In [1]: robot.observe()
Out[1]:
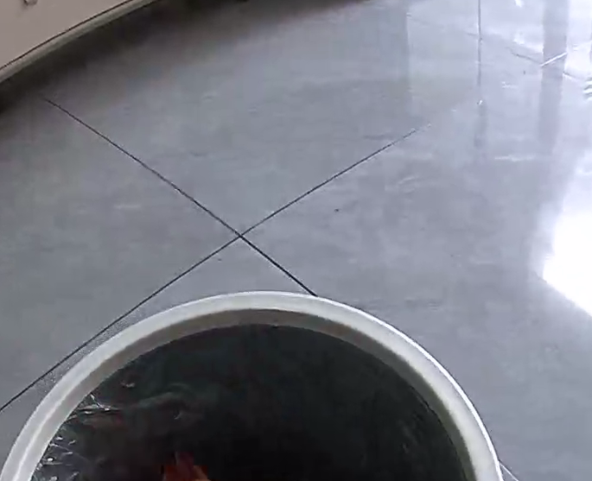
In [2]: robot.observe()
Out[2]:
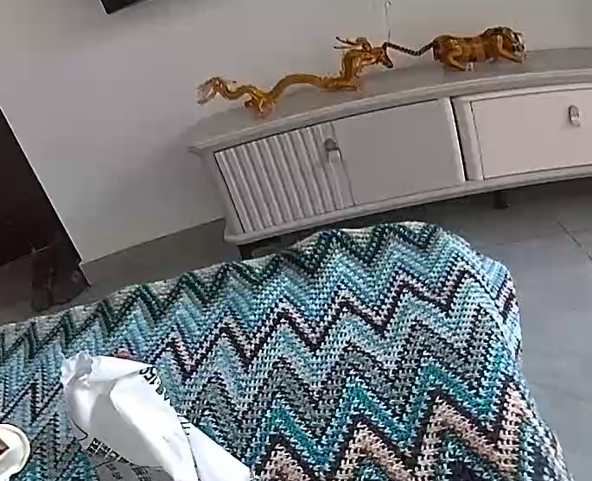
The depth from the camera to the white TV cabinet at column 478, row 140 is 1.274 metres.
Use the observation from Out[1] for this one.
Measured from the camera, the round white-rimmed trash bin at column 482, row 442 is 0.217 metres away.
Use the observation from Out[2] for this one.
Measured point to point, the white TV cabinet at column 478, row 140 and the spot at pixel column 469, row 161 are 0.062 metres apart.
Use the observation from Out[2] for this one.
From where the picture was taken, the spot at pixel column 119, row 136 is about 1.541 metres away.
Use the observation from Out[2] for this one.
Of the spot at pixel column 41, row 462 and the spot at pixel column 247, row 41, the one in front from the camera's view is the spot at pixel column 41, row 462.
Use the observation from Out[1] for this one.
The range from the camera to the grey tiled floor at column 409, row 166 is 0.805 metres.
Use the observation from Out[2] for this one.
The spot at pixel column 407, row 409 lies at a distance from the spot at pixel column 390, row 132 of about 1.078 metres.
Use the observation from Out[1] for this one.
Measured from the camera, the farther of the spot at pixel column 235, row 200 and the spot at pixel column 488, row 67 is the spot at pixel column 488, row 67.
